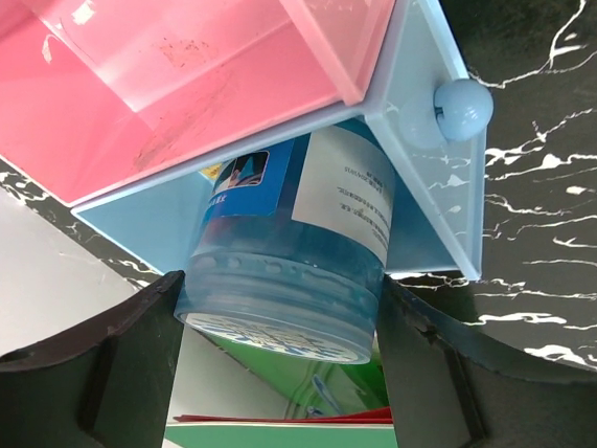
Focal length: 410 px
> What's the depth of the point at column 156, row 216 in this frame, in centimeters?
Its depth is about 22.6 centimeters.
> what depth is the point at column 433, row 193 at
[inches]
Looks like 4.3 inches.
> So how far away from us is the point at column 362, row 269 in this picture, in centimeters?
11.7 centimeters or so.
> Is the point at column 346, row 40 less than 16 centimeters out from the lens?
yes
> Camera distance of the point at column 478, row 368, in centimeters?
About 6.6 centimeters from the camera.
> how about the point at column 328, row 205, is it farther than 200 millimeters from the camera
no
